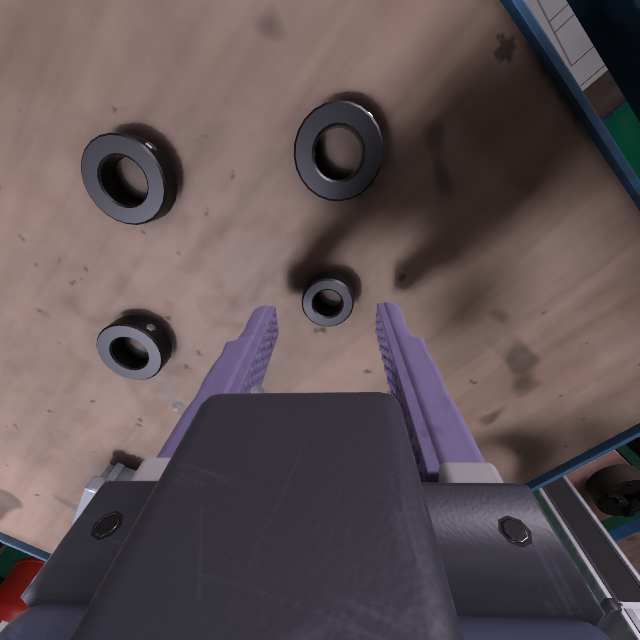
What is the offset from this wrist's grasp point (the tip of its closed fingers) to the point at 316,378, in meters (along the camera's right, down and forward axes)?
(-0.006, 0.041, 0.054)

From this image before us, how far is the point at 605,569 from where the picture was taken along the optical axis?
522 mm

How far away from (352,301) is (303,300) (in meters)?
0.028

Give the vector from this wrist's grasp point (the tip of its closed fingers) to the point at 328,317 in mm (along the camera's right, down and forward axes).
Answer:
(2, -1, 19)

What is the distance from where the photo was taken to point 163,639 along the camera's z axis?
24mm

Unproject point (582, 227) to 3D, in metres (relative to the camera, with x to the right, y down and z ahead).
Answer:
(0.141, -0.050, 0.173)

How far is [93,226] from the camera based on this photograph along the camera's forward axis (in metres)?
0.183

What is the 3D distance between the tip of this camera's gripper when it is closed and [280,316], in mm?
45

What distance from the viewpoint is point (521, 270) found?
0.605 feet

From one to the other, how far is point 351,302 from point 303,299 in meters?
0.027

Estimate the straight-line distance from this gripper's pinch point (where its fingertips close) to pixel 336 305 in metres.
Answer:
0.030

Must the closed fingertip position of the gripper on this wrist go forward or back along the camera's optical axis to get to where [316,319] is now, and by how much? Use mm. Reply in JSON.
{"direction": "forward", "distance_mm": 19}

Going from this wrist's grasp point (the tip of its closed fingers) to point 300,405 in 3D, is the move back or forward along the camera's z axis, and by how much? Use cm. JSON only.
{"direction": "back", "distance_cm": 12.1}

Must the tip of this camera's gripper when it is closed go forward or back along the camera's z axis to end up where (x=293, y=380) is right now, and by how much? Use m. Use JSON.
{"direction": "forward", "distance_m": 0.056}

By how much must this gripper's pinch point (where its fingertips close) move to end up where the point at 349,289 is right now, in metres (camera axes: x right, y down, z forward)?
(0.013, -0.016, 0.011)

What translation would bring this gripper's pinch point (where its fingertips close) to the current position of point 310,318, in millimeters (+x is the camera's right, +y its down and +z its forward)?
(-9, 0, 19)

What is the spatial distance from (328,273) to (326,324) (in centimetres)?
3.0

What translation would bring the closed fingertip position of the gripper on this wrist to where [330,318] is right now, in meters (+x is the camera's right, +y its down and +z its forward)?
(0.003, 0.000, 0.018)

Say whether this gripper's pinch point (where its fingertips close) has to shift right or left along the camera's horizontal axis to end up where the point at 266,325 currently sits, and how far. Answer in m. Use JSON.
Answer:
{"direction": "left", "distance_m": 0.028}

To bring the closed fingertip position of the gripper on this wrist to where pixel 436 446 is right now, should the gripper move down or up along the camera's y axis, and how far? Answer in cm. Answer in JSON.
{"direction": "down", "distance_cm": 3.2}
